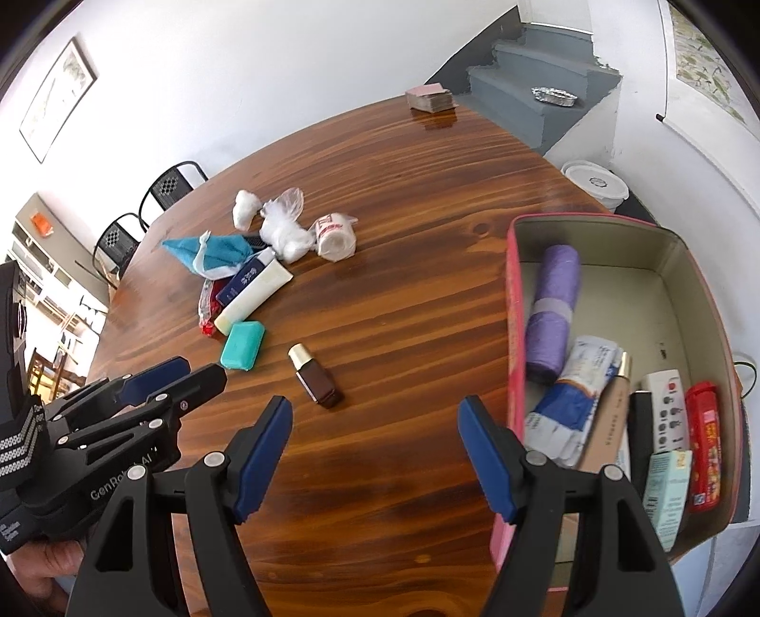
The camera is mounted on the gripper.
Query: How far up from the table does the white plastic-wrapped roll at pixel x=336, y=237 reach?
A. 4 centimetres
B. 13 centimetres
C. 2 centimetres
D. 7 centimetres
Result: A
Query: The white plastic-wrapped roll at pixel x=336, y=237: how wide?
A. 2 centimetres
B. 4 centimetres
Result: B
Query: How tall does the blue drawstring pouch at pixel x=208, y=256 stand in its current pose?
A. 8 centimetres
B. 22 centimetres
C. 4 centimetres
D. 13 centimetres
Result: A
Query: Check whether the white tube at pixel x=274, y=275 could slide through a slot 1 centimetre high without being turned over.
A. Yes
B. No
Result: B
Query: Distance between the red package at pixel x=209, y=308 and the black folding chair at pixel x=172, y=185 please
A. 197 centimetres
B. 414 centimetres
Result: A
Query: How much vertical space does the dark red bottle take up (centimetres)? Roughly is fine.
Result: 2 centimetres
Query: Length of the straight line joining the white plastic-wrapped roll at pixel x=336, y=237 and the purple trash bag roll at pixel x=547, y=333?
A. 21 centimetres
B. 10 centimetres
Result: A
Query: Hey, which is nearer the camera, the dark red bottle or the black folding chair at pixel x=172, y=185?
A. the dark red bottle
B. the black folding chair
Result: A
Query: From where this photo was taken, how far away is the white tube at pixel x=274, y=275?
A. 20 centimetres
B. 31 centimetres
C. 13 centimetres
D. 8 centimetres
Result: B
